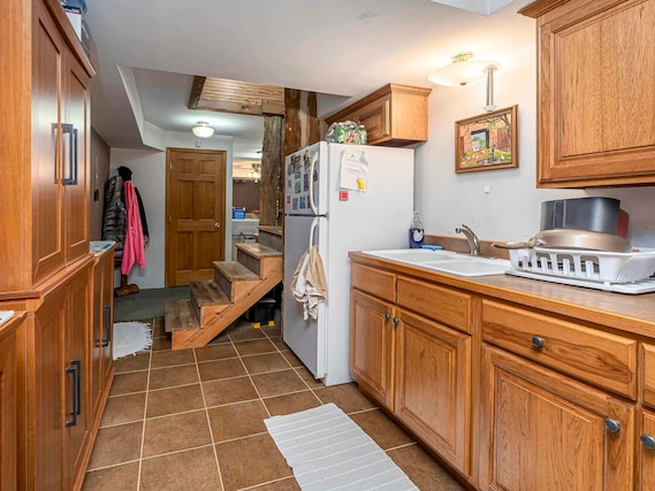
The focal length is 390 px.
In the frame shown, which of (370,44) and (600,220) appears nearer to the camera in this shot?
(600,220)

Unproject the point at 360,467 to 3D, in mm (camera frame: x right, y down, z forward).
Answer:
(150, 994, 1725)

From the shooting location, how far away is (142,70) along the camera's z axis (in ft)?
10.7

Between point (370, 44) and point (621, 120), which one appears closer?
point (621, 120)

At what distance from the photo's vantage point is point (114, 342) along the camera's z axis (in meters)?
3.35

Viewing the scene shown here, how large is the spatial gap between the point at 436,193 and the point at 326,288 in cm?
102

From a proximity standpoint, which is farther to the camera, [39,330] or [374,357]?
[374,357]

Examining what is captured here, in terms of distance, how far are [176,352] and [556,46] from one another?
3.17 meters

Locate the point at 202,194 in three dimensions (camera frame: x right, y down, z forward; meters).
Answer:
(-1.92, -0.78, 5.92)

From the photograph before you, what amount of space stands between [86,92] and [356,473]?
207 cm

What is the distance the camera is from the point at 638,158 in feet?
4.02

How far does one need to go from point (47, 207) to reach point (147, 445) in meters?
1.33

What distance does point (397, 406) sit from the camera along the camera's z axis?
78.4 inches

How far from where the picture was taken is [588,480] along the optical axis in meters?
1.07

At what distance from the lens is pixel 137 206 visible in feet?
17.3

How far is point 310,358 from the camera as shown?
8.92 ft

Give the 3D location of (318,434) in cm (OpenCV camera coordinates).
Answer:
(-5, 97, 199)

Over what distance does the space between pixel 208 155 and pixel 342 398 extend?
465 centimetres

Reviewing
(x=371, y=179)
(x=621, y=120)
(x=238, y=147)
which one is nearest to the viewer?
(x=621, y=120)

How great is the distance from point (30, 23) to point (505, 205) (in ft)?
7.03

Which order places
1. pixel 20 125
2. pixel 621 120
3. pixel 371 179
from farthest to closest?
pixel 371 179 → pixel 621 120 → pixel 20 125

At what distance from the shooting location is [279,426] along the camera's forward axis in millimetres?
2066

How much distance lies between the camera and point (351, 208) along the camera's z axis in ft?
8.49
